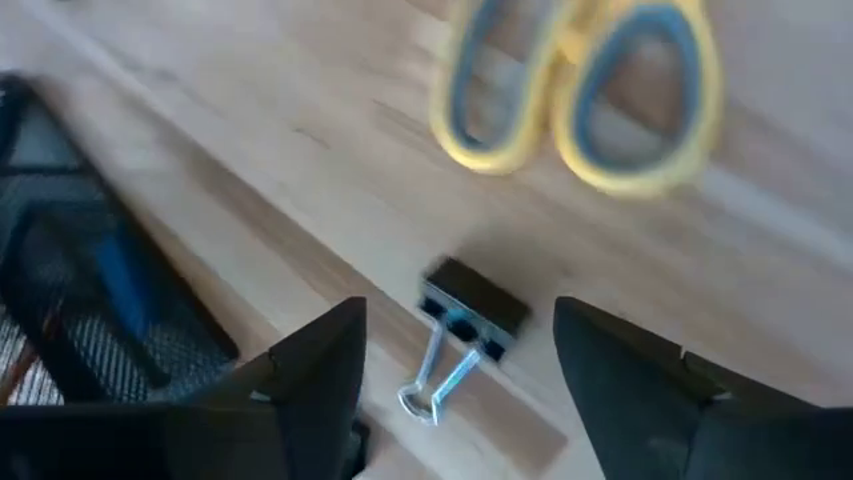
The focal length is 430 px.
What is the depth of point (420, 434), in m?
0.164
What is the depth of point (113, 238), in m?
0.213
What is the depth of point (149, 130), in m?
0.206
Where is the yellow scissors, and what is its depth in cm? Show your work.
Location: (588, 32)
Edges: (433, 98), (721, 98)
Apparent size = 721 − 433 = 288 px
Real size ≈ 8.2 cm
Distance from the camera = focal length × real size ÷ apparent size = 430 × 8.2 ÷ 288 = 12.2 cm
